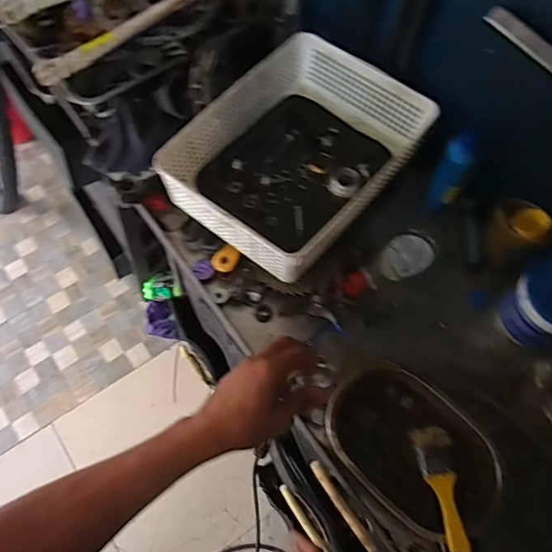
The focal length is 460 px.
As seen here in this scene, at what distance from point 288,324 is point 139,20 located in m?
0.498

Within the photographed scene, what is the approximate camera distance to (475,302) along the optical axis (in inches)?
27.22

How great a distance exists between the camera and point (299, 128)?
0.724m

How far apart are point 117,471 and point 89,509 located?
3.6 cm

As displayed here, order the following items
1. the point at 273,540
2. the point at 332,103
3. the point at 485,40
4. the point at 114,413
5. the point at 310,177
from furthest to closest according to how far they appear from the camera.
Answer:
1. the point at 114,413
2. the point at 273,540
3. the point at 332,103
4. the point at 310,177
5. the point at 485,40

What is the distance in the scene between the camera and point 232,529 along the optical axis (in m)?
1.219

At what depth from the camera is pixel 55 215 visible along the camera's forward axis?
1640mm

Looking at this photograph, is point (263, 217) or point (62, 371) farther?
point (62, 371)

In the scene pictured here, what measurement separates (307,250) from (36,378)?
4.053 ft

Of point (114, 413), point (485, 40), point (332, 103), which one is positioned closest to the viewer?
point (485, 40)

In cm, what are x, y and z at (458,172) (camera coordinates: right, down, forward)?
(24.8, -13.9, 65.5)

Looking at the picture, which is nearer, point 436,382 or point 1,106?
point 436,382

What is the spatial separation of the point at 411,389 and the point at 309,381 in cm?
17.5

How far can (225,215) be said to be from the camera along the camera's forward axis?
58.5 cm

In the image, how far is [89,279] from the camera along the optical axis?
1.584 m

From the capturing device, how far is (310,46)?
733mm

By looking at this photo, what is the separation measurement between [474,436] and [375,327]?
18.5 cm

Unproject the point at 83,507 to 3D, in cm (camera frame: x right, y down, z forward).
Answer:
(-16.0, 19.3, 36.1)

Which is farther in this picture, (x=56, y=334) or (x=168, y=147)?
(x=56, y=334)

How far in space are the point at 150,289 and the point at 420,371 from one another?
3.191 ft

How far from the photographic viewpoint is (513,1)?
54.1 centimetres

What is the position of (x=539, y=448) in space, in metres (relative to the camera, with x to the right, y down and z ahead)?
(0.334, 0.221, 0.586)

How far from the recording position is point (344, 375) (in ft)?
1.979
